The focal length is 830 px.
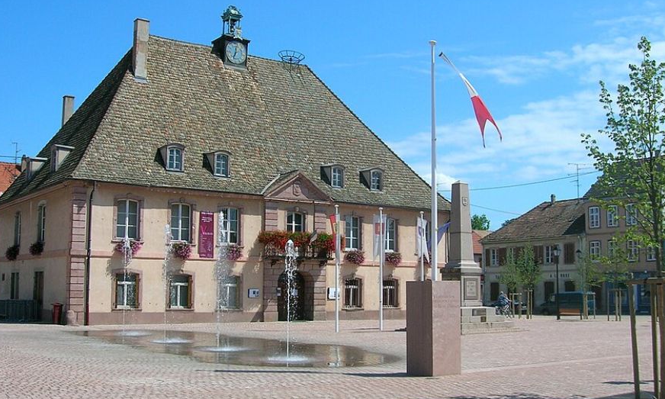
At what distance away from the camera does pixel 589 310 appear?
2369 inches

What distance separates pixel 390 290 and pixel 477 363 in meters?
26.8

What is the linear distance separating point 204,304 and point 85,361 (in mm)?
20983

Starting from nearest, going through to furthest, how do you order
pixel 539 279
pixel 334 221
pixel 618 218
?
pixel 618 218 → pixel 334 221 → pixel 539 279

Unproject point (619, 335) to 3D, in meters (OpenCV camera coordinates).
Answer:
(9.80, 4.64, 28.18)

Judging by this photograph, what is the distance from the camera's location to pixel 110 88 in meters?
40.5

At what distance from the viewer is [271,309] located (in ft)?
131

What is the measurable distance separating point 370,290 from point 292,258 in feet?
17.8

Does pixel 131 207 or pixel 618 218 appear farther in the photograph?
pixel 131 207

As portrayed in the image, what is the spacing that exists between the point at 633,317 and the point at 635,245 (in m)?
1.48

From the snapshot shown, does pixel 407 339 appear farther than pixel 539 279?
No

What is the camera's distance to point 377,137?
47.5m

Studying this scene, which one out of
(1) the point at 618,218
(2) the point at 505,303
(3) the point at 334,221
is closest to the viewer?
(1) the point at 618,218

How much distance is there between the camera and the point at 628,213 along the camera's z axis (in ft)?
39.0

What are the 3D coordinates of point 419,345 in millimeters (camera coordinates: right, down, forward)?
(1538, 2565, 14601)

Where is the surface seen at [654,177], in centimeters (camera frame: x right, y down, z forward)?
(448, -31, 1147)

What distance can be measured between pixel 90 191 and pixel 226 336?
458 inches

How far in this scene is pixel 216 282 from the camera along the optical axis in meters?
38.5

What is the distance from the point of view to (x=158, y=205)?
121ft

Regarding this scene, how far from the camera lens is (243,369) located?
1576 cm

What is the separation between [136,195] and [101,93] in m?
8.10

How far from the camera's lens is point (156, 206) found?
3685 centimetres

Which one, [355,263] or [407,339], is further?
[355,263]
